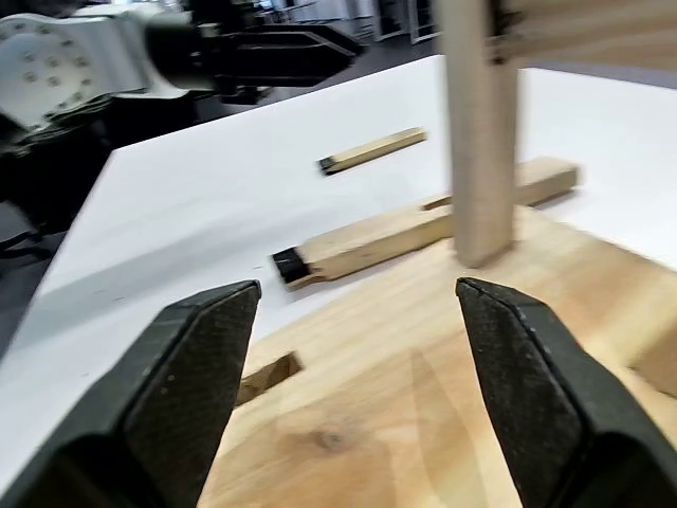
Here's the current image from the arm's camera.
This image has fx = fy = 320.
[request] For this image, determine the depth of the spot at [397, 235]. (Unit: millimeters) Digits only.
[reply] 229
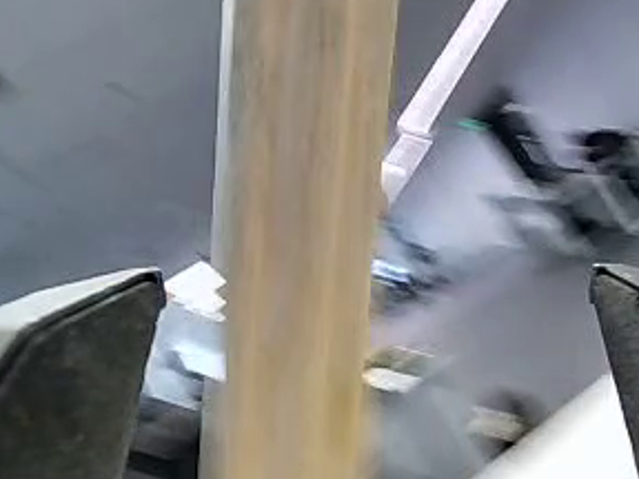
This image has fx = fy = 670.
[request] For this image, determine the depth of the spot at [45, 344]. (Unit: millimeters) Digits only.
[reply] 72
